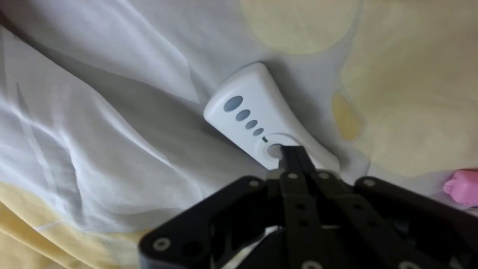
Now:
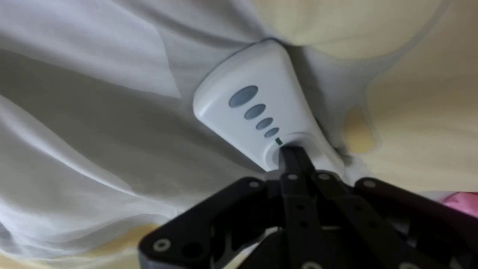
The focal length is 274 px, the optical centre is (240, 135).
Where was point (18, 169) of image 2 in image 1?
[99, 137]
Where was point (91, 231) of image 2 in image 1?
[137, 211]
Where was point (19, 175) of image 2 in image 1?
[99, 142]
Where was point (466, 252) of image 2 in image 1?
on the gripper
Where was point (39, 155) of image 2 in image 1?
[112, 129]
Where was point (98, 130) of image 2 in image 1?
[149, 122]
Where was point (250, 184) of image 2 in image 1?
on the gripper
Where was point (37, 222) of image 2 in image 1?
[103, 184]
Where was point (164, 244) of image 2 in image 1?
on the gripper
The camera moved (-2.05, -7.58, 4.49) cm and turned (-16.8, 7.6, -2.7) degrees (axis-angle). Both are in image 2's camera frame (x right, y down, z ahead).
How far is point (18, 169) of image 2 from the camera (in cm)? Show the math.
Same point in image 1: (99, 137)
Lens distortion: small
With the camera's turn undone = (99, 137) rotated by (16.8, -7.6, 2.7) degrees = (43, 42)
Shift in y = 42 − 169 = -127 px
Pixels from centre = 42 − 135 = -93 px
Depth = (focal length × move down − pixels from centre × move ahead) ÷ shift = (274 × (-7.58) − (-93) × 4.49) ÷ (-127) = (-2076.92 − (-417.57)) ÷ (-127) = -1659.35 ÷ (-127) = 13.1 cm
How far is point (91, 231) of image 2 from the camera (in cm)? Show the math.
Same point in image 1: (137, 211)
Lens distortion: small
With the camera's turn undone = (137, 211) rotated by (16.8, -7.6, 2.7) degrees = (96, 125)
Shift in y = 125 − 231 = -106 px
Pixels from centre = 125 − 135 = -10 px
Depth = (focal length × move down − pixels from centre × move ahead) ÷ shift = (274 × (-7.58) − (-10) × 4.49) ÷ (-106) = (-2076.92 − (-44.9)) ÷ (-106) = -2032.02 ÷ (-106) = 19.2 cm
